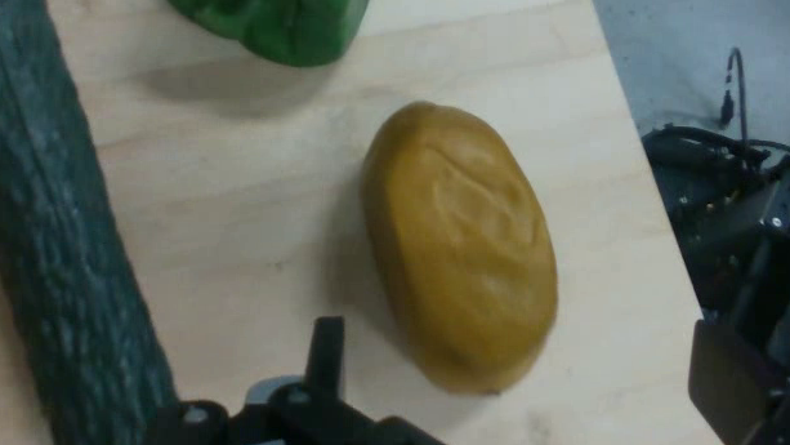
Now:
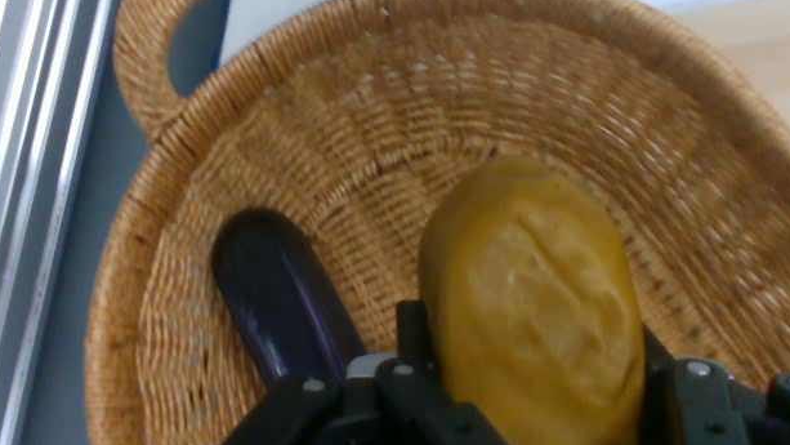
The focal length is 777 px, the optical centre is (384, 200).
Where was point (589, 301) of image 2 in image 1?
moved
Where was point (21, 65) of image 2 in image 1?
out of view
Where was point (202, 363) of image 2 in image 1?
out of view
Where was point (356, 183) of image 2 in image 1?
out of view
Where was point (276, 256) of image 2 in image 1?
out of view
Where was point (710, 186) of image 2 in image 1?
out of view
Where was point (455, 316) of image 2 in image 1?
moved
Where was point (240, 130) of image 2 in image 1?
out of view
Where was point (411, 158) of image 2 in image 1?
out of view
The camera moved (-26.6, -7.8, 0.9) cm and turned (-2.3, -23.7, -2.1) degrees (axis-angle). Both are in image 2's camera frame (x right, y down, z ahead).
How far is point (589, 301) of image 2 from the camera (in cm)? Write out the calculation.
Match in image 1: it moved, so can't triangulate
Depth ~ 14.4 cm
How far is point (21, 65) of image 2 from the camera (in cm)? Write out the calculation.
Match in image 1: out of view, so can't triangulate
Depth ~ 43.5 cm
